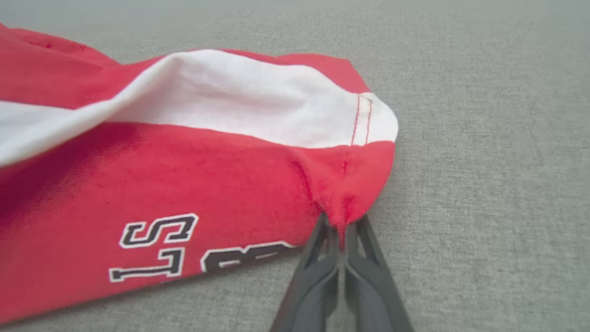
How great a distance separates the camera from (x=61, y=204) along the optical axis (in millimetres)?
150

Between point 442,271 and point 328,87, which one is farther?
point 328,87

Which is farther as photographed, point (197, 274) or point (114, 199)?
point (114, 199)

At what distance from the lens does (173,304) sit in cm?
11.7

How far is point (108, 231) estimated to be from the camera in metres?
0.137

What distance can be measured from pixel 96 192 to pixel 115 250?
0.106 feet

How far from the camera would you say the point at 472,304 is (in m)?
0.091

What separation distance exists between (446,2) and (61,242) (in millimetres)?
279

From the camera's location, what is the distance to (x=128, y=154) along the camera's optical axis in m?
0.156

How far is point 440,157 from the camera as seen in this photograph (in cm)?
13.1

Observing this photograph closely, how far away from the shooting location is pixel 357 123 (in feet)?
0.450

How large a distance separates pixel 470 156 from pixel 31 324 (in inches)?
7.25

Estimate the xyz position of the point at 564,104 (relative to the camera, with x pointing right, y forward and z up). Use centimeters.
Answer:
(12.5, 13.8, 3.0)

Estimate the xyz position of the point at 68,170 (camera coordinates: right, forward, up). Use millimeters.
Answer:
(-101, 157, -2)

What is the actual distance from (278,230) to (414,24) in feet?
0.591

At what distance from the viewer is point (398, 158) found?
136mm
